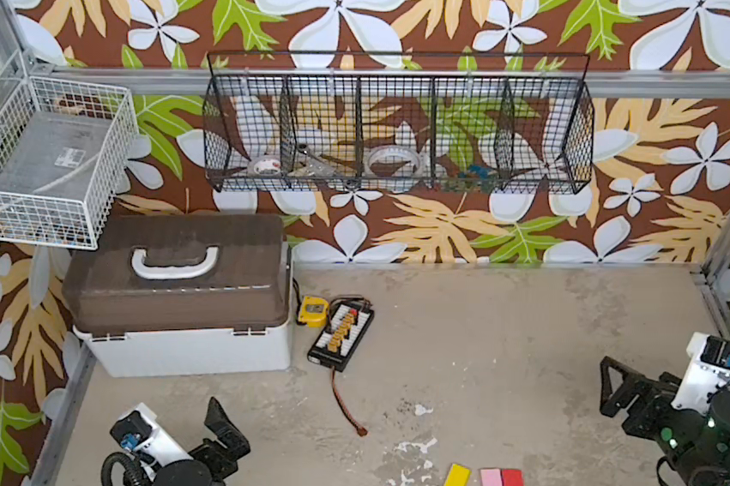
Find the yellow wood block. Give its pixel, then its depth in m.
(455, 483), 0.939 m
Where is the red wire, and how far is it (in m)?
(362, 431), 1.000 m
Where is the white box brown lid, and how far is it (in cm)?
(202, 294), 90.3 cm
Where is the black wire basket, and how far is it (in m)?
(400, 123), 1.021 m
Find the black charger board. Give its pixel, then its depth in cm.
(335, 346), 108.5 cm
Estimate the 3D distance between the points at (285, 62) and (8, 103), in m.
0.388
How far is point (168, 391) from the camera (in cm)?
105.8
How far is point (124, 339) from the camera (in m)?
0.949
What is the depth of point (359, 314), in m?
1.133
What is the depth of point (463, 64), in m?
0.939
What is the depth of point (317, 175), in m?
0.958
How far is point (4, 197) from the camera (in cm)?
76.5
